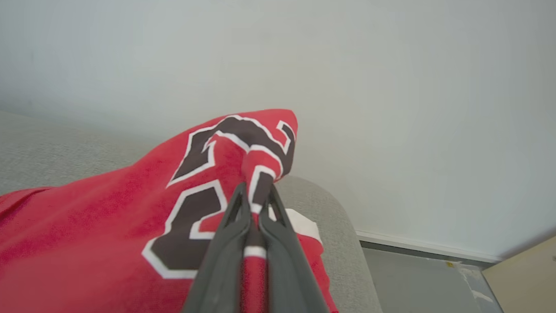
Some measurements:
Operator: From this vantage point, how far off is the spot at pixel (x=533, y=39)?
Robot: ~14.2 in
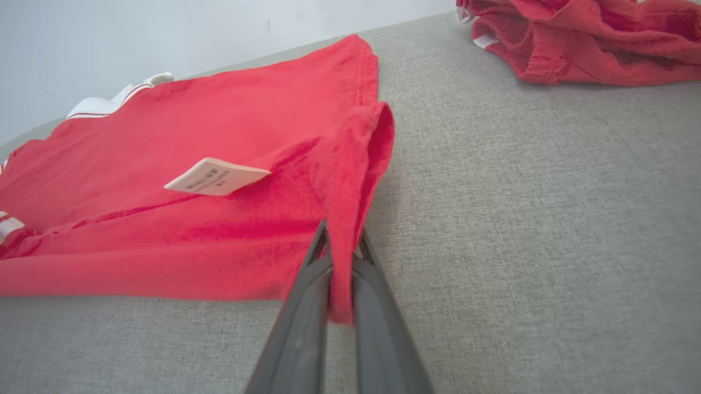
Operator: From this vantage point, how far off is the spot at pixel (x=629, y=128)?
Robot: ~5.7 in
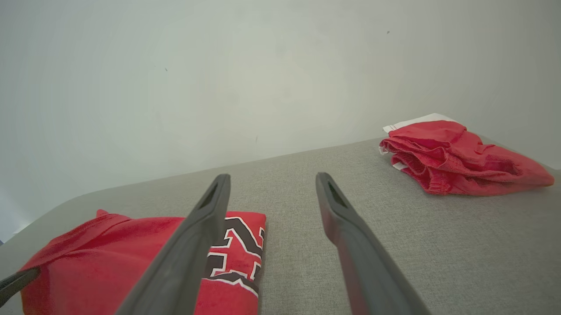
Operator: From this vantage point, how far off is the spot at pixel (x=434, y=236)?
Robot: ~8.5 in
